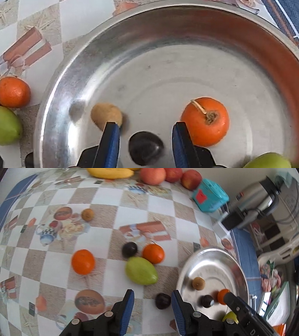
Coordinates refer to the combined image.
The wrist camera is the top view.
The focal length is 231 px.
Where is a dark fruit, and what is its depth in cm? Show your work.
Location: (145, 147)
Endpoints: (128, 151), (163, 143)
Span in the image = √((163 - 128)² + (151 - 143)²) = 36 px
Physical span ≈ 2.7 cm
Depth = focal length × physical span / span in the image = 231 × 2.7 / 36 = 17.3 cm
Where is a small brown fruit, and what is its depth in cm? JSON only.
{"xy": [104, 114], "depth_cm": 18.2}
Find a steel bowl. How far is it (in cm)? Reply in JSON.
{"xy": [276, 52], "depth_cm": 16.8}
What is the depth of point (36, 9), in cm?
27.0
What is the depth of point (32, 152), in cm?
18.1
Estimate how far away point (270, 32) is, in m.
0.167
